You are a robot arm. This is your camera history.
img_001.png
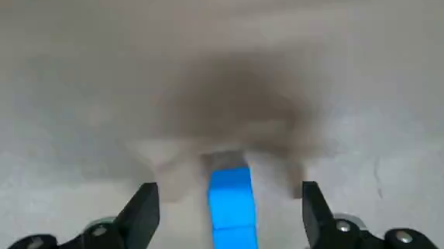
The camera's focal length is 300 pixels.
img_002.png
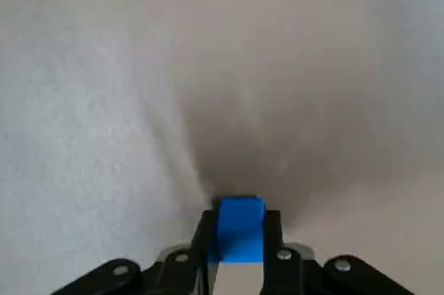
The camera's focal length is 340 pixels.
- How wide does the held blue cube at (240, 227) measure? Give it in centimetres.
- Roughly 1.9 cm.
